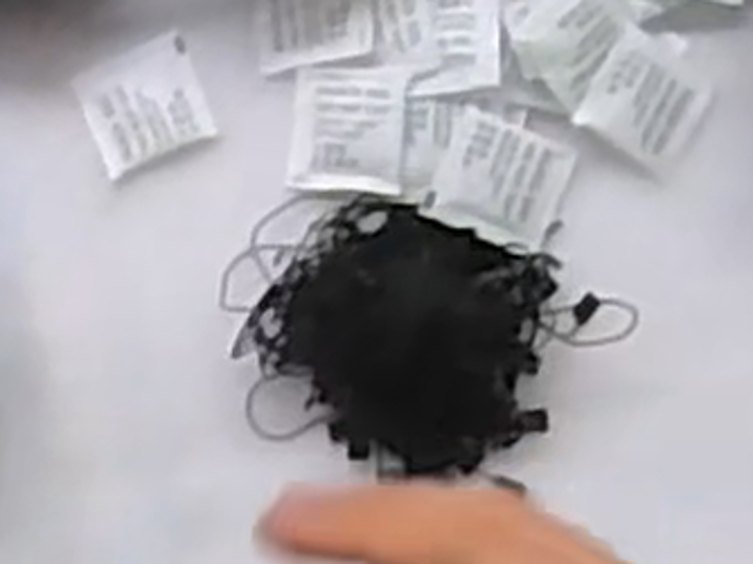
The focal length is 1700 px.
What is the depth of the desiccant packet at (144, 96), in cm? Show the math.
Endpoints: (88, 130), (199, 81)
Actual span ≈ 4.1 cm
Apparent span = √((199 − 88)² + (130 − 81)²) = 121 px
Depth = focal length × actual span ÷ apparent span = 1700 × 4.1 ÷ 121 = 57.6 cm
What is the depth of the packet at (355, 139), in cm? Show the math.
Endpoints: (347, 67), (347, 192)
Actual span ≈ 4.2 cm
Apparent span = 192 − 67 = 125 px
Depth = focal length × actual span ÷ apparent span = 1700 × 4.2 ÷ 125 = 57.1 cm
